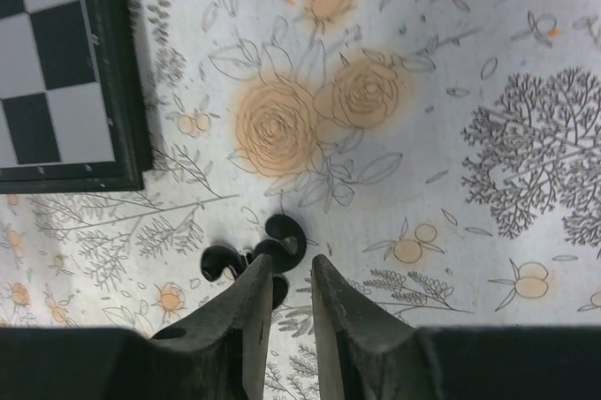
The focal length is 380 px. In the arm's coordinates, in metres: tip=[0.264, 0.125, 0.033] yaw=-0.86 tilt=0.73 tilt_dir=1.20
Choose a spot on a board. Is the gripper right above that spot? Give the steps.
Board: pixel (31, 123)
Spot straight below the gripper: (316, 241)
Error right in the picture ~ -0.148 m
Error up in the picture ~ 0.053 m
Picture right, in the arm's axes = (cos(yaw), sin(yaw)) = (cos(-0.86), sin(-0.86)) = (0.652, -0.758)
Picture up, in the arm's axes = (-sin(yaw), cos(yaw)) = (0.758, 0.652)
Move = error right * picture right + error up * picture up = -0.148 * (0.652, -0.758) + 0.053 * (0.758, 0.652) = (-0.056, 0.147) m
Goal = tip + move = (0.264, 0.125) + (-0.056, 0.147) = (0.208, 0.272) m
Length of the move = sqrt((-0.056)**2 + 0.147**2) = 0.157 m
Lined up (within 0.02 m)? 0.157 >= 0.02, so no
